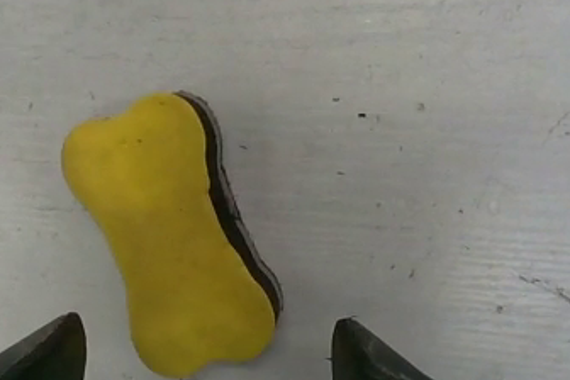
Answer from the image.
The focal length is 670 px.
- depth reading for the bone-shaped yellow eraser: 16.8 cm.
- the bone-shaped yellow eraser physical width: 3.5 cm.
- the bone-shaped yellow eraser tip-to-tip length: 6.9 cm.
